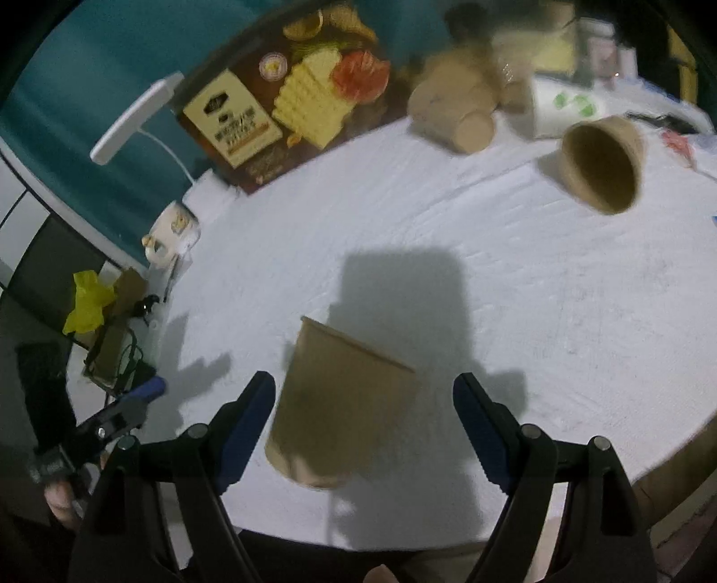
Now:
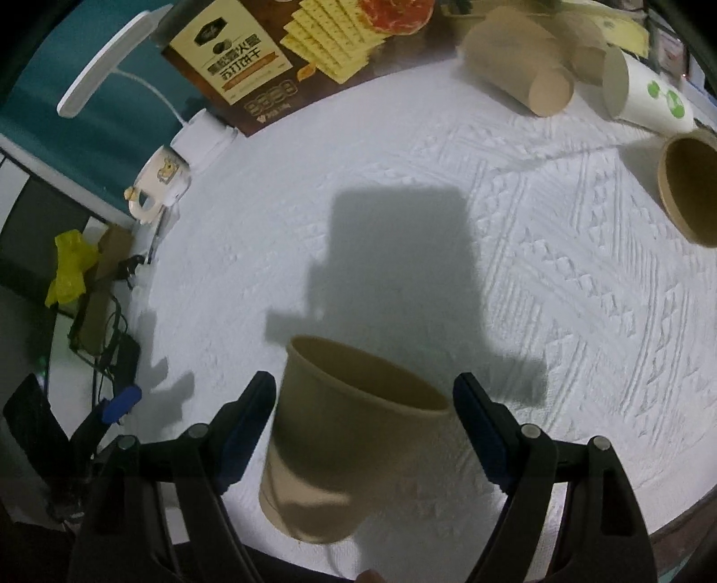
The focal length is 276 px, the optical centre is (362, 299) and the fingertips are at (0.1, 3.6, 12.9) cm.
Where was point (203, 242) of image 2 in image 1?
[214, 281]
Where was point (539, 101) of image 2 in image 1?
[465, 140]
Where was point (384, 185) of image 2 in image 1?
[352, 225]
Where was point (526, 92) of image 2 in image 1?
[453, 135]
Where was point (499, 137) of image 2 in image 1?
[437, 175]
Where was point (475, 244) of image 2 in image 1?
[413, 256]
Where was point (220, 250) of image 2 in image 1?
[229, 287]
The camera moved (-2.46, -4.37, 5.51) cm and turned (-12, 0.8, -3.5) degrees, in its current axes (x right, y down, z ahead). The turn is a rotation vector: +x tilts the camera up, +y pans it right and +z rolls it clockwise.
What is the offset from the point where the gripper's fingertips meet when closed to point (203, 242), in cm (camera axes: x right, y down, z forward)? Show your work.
In image 1: (214, 281)
Lens distortion: too large to triangulate
Depth ≈ 27.7 cm
Right of the camera ≈ -18.5 cm
Down from the camera ≈ -6.7 cm
Offset = (right, down, depth) - fingertips = (-18.5, -6.7, 27.7) - (0.1, 3.6, 12.9) = (-18.6, -10.3, 14.8) cm
Between the fingers? no
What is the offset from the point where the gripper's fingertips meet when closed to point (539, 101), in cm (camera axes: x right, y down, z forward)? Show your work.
In image 1: (465, 140)
Lens distortion: too large to triangulate
Depth ≈ 13.6 cm
Right of the camera ≈ 13.7 cm
Down from the camera ≈ -15.3 cm
Offset = (right, down, depth) - fingertips = (13.7, -15.3, 13.6) - (0.1, 3.6, 12.9) = (13.6, -18.9, 0.7) cm
Between the fingers? no
